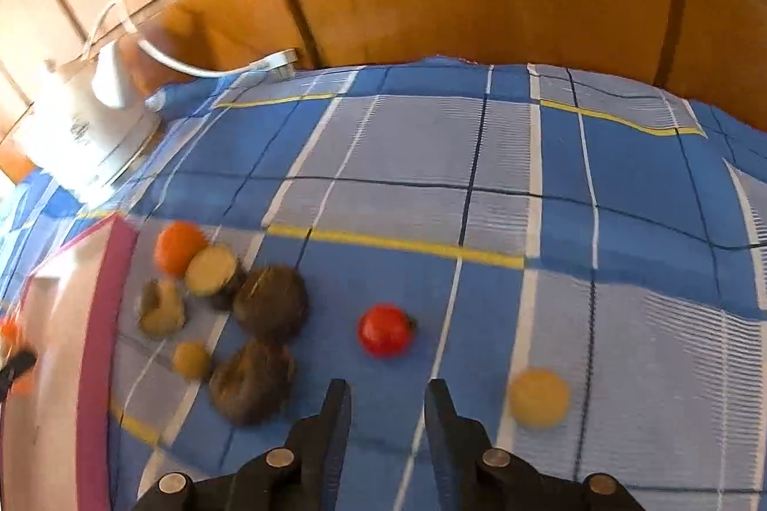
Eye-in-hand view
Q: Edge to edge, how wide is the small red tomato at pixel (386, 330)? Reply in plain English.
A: Approximately 2.5 cm.
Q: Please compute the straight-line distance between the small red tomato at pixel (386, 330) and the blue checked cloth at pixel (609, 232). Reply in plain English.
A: Close to 14.2 cm.
